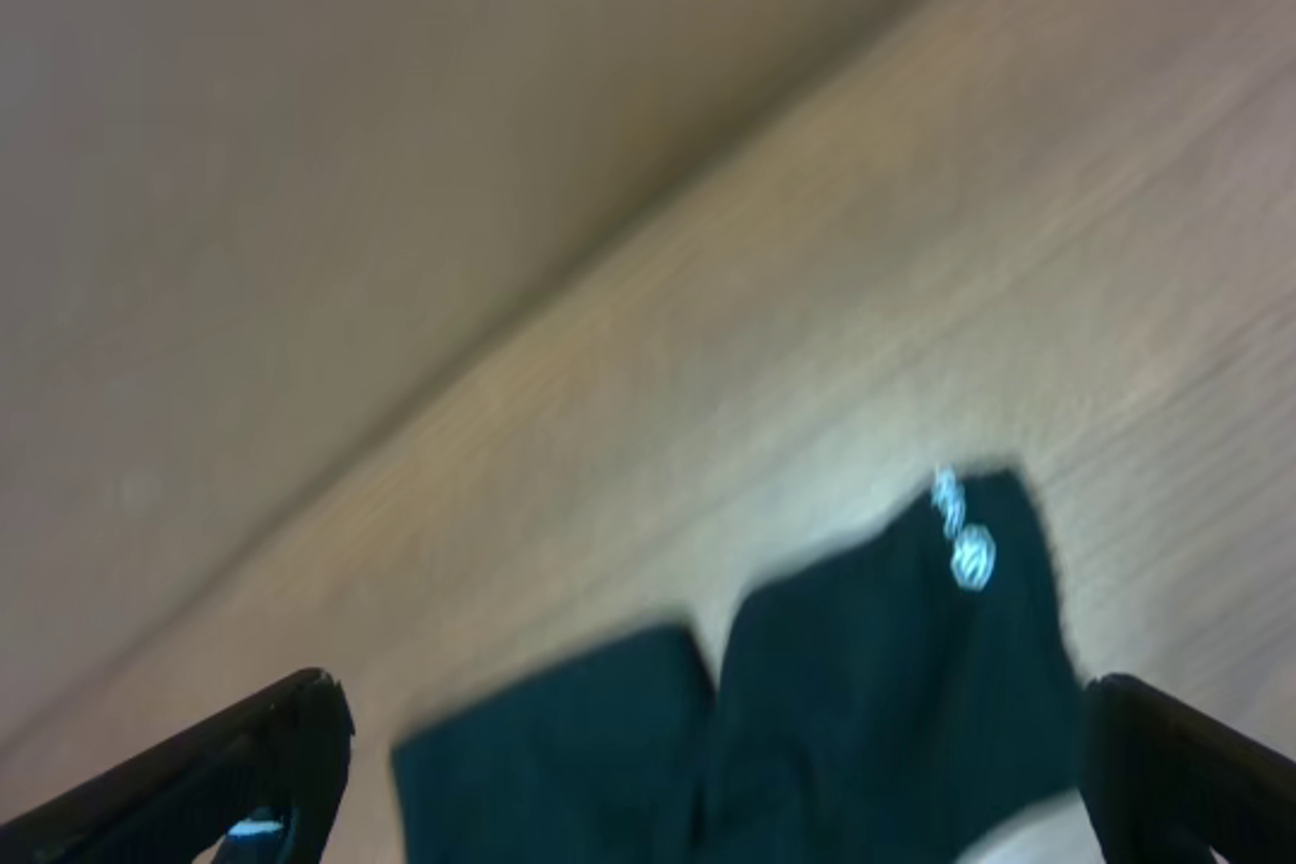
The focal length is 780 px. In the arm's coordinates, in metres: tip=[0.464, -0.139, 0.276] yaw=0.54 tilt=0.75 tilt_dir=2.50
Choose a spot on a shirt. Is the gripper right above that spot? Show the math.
Shirt: pixel (884, 706)
Where the gripper would land: (918, 658)
Offset right in the picture ≈ -0.015 m
Offset up in the picture ≈ -0.021 m
Picture right, in the arm's axes = (cos(yaw), sin(yaw)) = (cos(0.54), sin(0.54)) = (0.858, 0.514)
Picture up, in the arm's axes = (-sin(yaw), cos(yaw)) = (-0.514, 0.858)
Move = offset right * picture right + offset up * picture up = -0.015 * (0.858, 0.514) + (-0.021) * (-0.514, 0.858) = (-0.002, -0.026) m
Target = tip + move = (0.464, -0.139) + (-0.002, -0.026) = (0.462, -0.165) m
Length of the move = sqrt((-0.002)^2 + (-0.026)^2) = 0.026 m
Lined up (within 0.02 m)? 0.026 >= 0.02, so no
